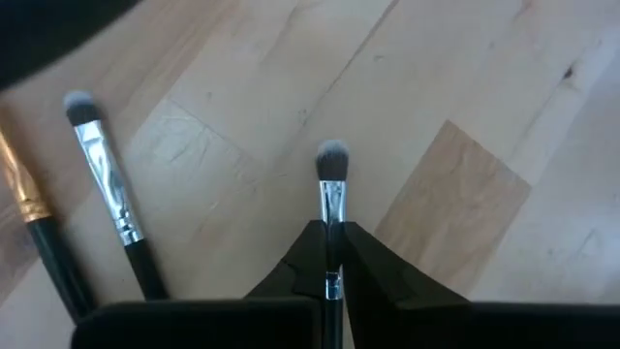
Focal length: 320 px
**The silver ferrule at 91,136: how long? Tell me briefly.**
Roughly 3.8 centimeters at its longest.

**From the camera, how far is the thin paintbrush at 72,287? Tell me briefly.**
About 9.1 centimeters.

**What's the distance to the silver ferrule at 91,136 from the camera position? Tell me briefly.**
It's 9.3 centimeters away.

